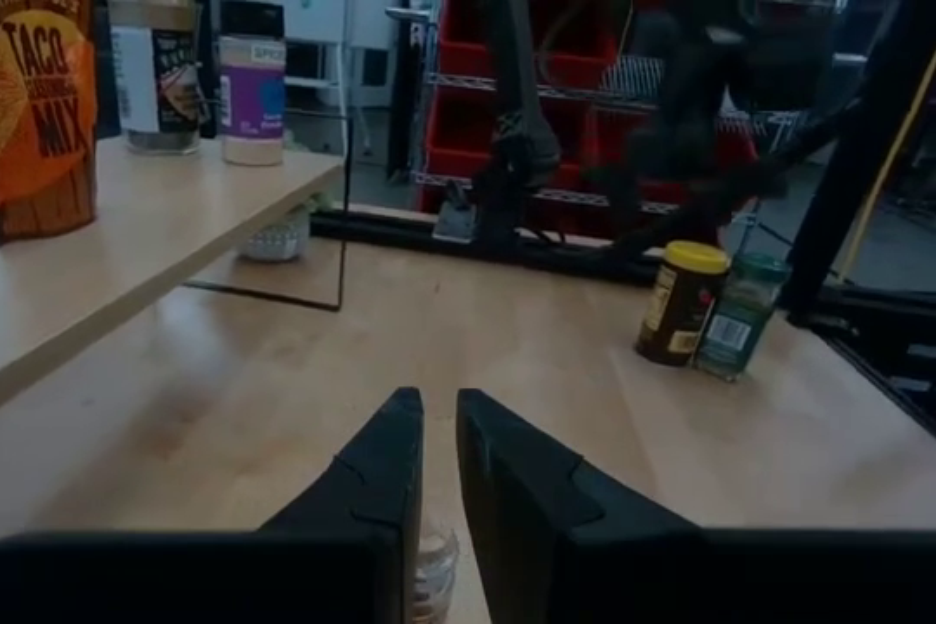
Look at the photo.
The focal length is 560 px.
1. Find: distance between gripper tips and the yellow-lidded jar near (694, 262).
Approx. 0.435 metres
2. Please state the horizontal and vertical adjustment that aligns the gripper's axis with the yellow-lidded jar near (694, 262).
Right: 0.243 metres and down: 0.060 metres
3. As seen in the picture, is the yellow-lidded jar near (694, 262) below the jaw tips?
No
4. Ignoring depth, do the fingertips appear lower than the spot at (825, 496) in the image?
No
